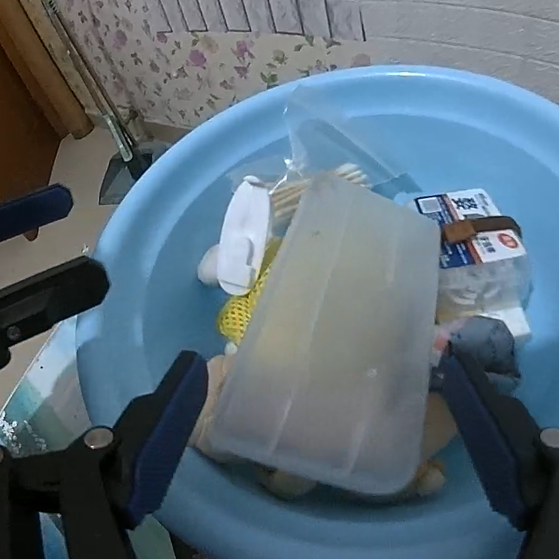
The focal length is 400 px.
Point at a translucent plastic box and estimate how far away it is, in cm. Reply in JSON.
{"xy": [325, 391], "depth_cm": 11.1}
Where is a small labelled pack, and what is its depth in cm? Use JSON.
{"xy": [486, 272], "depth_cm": 17.2}
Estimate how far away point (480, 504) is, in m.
0.099
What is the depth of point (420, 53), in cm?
65.4
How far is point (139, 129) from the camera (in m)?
1.439
